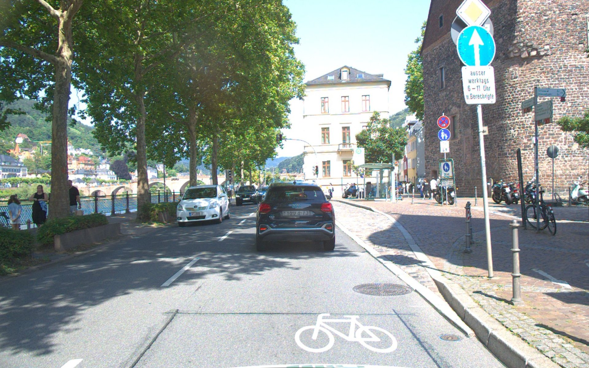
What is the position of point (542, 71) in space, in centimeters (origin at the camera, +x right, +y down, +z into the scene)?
(1698, -731, 3464)

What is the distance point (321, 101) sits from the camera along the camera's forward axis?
6533cm

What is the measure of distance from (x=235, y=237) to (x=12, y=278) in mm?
5808

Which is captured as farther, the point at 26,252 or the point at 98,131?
the point at 98,131

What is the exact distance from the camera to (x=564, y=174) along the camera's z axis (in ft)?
112

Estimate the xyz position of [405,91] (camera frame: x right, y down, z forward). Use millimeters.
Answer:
(15685, -12515, 72958)

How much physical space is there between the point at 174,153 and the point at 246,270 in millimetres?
36838

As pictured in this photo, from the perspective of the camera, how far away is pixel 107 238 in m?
15.6

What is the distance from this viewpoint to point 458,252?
9842 mm

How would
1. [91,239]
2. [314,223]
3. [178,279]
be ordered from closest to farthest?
[178,279] < [314,223] < [91,239]

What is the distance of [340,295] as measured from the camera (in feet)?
21.8

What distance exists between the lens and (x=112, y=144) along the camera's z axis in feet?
117

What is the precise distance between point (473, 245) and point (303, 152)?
5522 cm

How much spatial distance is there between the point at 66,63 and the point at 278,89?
1954 centimetres

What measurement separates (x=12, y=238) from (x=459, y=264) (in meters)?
8.78

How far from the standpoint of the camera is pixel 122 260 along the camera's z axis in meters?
11.0

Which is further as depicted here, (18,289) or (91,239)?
(91,239)

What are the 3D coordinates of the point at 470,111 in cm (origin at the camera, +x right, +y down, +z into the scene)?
(1442, -559, 4166)

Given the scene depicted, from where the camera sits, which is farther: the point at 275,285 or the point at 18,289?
the point at 18,289

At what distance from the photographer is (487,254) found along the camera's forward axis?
9.18m

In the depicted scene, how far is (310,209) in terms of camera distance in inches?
409

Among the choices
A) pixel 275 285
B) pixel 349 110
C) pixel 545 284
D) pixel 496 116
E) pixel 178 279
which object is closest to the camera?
pixel 545 284

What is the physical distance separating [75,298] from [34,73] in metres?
16.0
